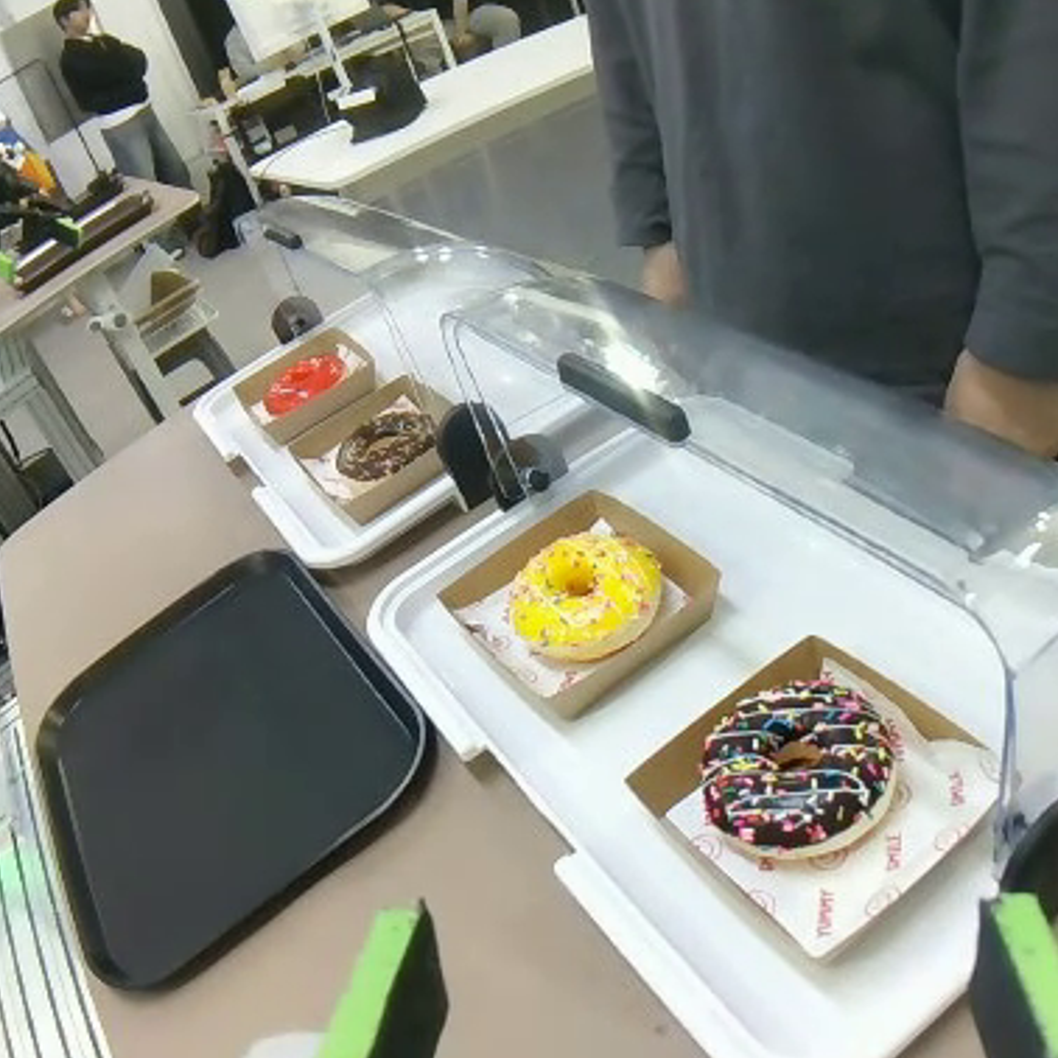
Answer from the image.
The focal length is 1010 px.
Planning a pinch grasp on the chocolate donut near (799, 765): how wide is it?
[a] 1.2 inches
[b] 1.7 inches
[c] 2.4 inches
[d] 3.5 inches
d
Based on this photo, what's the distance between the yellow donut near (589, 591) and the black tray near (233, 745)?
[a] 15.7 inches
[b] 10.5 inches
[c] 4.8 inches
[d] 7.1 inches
b
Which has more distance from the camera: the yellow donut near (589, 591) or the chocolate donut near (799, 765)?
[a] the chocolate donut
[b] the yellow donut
b
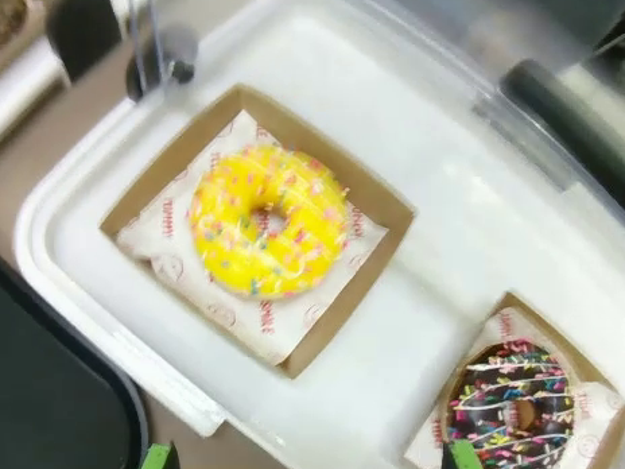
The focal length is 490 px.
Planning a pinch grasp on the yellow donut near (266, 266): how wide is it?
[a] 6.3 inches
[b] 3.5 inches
b
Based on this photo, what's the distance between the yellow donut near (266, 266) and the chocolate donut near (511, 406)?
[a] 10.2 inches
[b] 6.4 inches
b
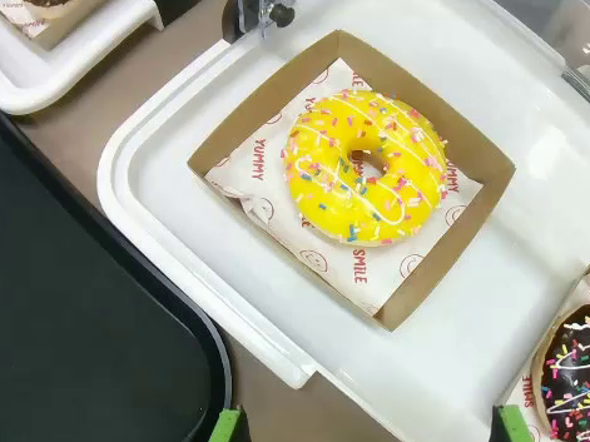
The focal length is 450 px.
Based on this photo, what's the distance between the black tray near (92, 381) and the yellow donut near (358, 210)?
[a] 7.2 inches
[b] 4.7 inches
a
